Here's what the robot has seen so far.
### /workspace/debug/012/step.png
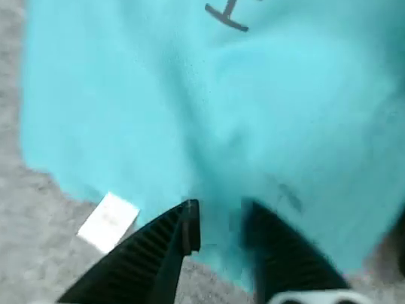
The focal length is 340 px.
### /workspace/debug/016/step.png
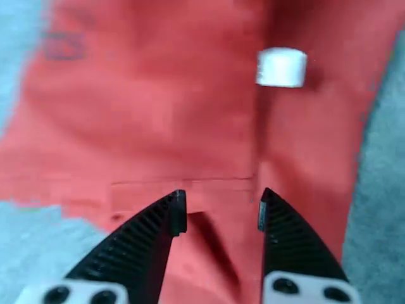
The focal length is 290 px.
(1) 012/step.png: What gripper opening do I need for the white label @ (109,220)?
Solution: It's about 0.017 meters across.
